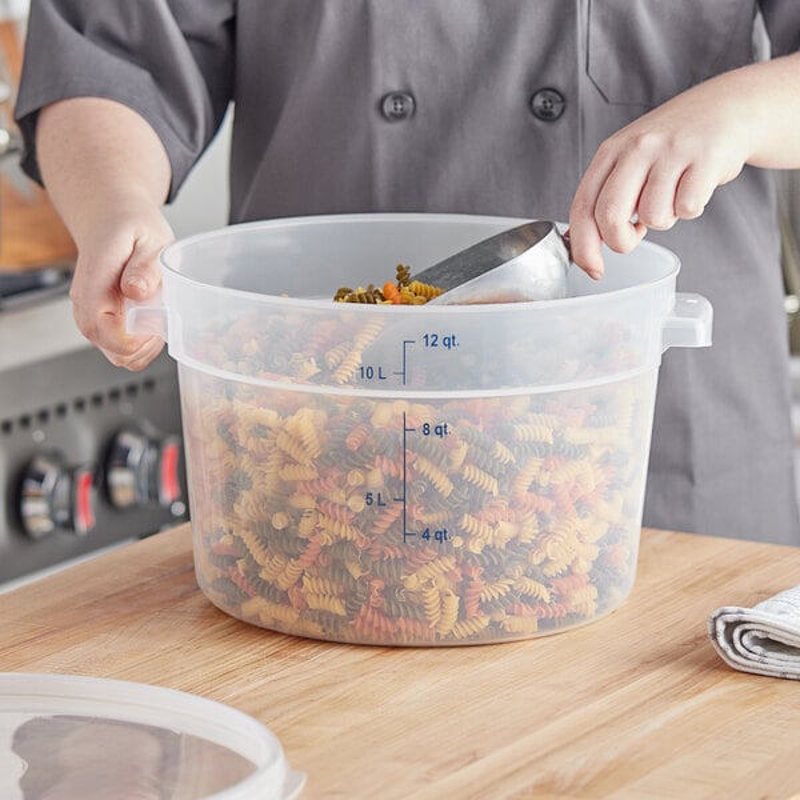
How far is the plastic food storage container at (412, 430) from where the picture was taken (metres)? 1.38 m.
How far from the camera would you say the metal scoop at (504, 268) is (metres)? 1.44 m.
The point at (699, 458) to the metal scoop at (504, 268), how far (metres)? 0.41 m.
The point at (335, 636) and the point at (699, 458): how much farther off is the second one (metres)? 0.35 m.
distance the point at (450, 136) and the plastic food storage container at (412, 430)
Use metres. 0.43 m.
what is distance between the point at (203, 687) and the point at (335, 636)
Use metres. 0.10 m.
Find the depth of the point at (203, 687). Use metres. 1.37 m.
